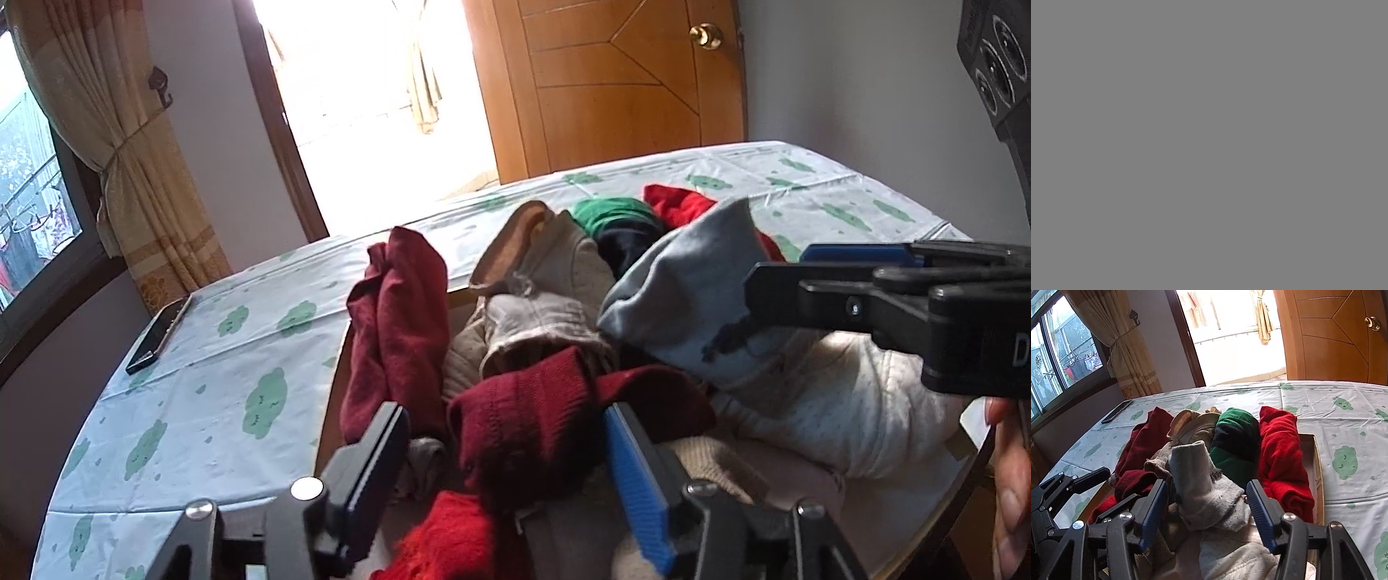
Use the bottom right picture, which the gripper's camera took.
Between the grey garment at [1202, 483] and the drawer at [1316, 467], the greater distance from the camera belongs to the drawer.
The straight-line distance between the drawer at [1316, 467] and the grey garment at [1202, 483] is 15cm.
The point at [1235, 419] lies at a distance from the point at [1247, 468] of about 6cm.
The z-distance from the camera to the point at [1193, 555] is 13cm.
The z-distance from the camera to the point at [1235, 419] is 21cm.
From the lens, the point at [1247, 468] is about 19cm away.
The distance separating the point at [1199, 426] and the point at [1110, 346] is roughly 107cm.
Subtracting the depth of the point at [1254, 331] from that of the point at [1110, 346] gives -139cm.
